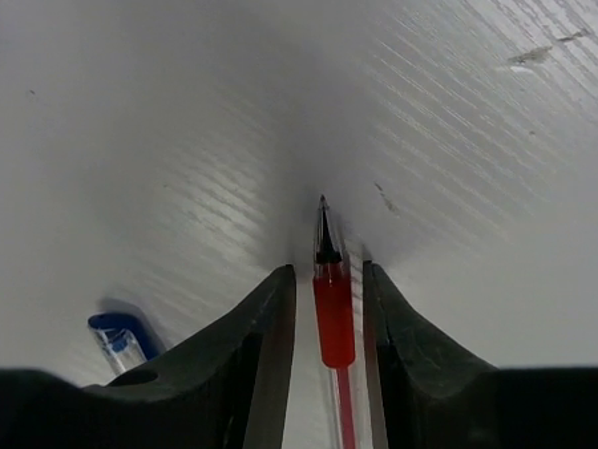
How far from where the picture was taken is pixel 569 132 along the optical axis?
0.126 m

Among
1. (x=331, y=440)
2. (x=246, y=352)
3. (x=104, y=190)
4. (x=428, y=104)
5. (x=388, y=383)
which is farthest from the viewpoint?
(x=331, y=440)

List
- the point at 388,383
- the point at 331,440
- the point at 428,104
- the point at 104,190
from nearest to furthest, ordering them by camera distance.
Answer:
1. the point at 388,383
2. the point at 428,104
3. the point at 104,190
4. the point at 331,440

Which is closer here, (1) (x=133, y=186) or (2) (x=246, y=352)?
(2) (x=246, y=352)

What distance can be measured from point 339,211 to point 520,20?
65 millimetres

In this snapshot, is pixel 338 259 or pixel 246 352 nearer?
pixel 246 352

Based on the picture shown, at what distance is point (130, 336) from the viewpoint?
166mm

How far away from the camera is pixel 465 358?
80 mm

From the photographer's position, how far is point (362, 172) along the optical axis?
13.7cm

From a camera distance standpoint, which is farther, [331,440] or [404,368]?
[331,440]

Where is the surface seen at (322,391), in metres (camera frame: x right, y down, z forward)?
(0.008, 0.055, 0.175)

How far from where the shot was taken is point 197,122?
135 mm

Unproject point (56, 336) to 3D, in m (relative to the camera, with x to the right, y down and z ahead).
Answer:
(-0.076, 0.035, 0.173)

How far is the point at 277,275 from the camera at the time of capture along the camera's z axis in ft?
0.434

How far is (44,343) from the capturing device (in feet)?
0.574

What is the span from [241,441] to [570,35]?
0.110m

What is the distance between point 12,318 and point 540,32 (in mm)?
171

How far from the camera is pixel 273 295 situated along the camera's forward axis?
11.5 centimetres

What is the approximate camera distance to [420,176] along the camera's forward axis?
13.5cm

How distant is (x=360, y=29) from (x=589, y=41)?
54mm

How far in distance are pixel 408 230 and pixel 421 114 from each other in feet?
0.108

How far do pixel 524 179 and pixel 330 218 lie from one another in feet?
0.172

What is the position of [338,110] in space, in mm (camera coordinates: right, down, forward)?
(10, -28, 129)
